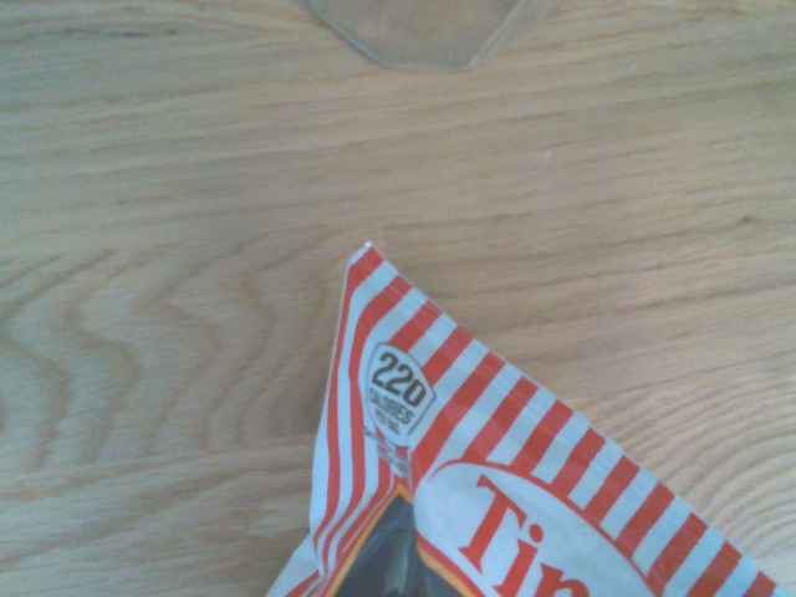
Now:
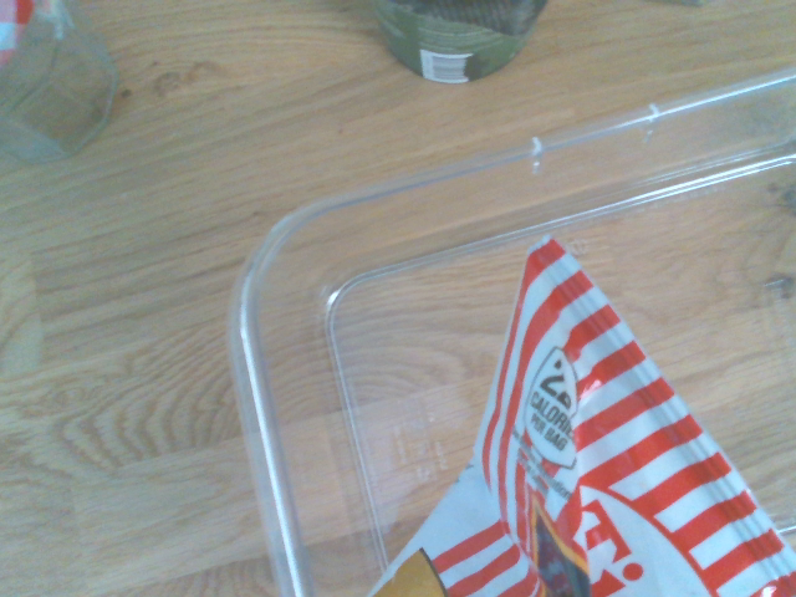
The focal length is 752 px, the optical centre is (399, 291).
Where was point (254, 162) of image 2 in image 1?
[752, 137]
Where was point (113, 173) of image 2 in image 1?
[534, 115]
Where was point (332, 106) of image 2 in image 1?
out of view
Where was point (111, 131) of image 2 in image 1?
[537, 42]
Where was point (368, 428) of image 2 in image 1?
out of view
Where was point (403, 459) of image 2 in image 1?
out of view
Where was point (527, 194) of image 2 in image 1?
out of view
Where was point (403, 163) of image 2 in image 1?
out of view
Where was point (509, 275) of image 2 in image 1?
out of view
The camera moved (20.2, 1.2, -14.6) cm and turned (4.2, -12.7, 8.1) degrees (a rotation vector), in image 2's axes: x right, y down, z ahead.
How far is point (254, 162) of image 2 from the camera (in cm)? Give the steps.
In image 1: (752, 137)
Lens distortion: small
Without the rotation = (752, 137) rotated by (-4.2, 12.7, -8.1) degrees = (948, 110)
Disparity in x = 948 − 254 = 694 px
Pixels from centre = 948 − 399 = 549 px
Depth = (focal length × move right − pixels from centre × move ahead) ÷ disparity = (752 × 20.2 − 549 × (-14.6)) ÷ 694 = (15190.4 − (-8015.4)) ÷ 694 = 23205.8 ÷ 694 = 33.4 cm
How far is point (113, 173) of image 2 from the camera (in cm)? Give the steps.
In image 1: (534, 115)
Lens distortion: small
Without the rotation = (534, 115) rotated by (-4.2, 12.7, -8.1) degrees = (688, 133)
Disparity in x = 688 − 113 = 575 px
Pixels from centre = 688 − 399 = 289 px
Depth = (focal length × move right − pixels from centre × move ahead) ÷ disparity = (752 × 20.2 − 289 × (-14.6)) ÷ 575 = (15190.4 − (-4219.4)) ÷ 575 = 19409.8 ÷ 575 = 33.8 cm
